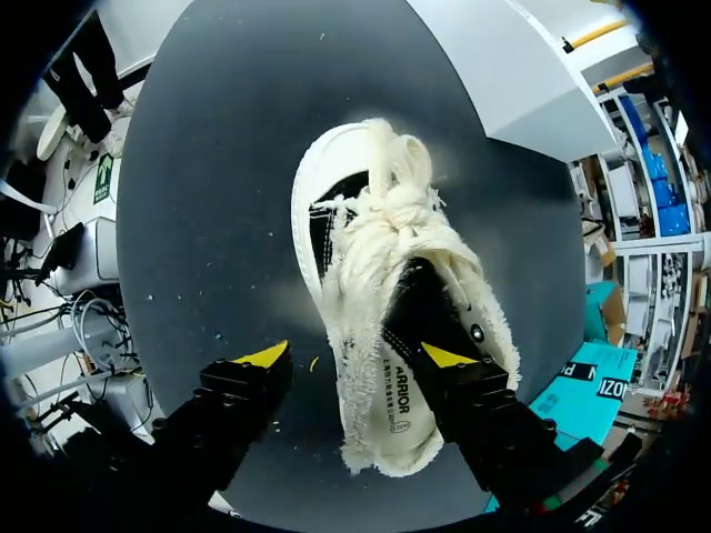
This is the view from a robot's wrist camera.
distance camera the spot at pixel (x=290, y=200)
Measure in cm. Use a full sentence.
In this image, the depth of the spot at pixel (x=290, y=200) is roughly 15.9 cm.
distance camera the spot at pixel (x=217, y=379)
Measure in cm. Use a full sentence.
In this image, the depth of the spot at pixel (x=217, y=379) is roughly 6.7 cm.
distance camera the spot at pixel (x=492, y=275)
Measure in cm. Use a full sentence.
In this image, the depth of the spot at pixel (x=492, y=275) is roughly 21.2 cm.
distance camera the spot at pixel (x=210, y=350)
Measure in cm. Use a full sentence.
In this image, the depth of the spot at pixel (x=210, y=350) is roughly 13.9 cm.
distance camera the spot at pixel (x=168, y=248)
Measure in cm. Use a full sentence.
In this image, the depth of the spot at pixel (x=168, y=248) is roughly 13.1 cm.
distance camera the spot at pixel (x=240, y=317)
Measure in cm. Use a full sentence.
In this image, the depth of the spot at pixel (x=240, y=317) is roughly 14.7 cm.
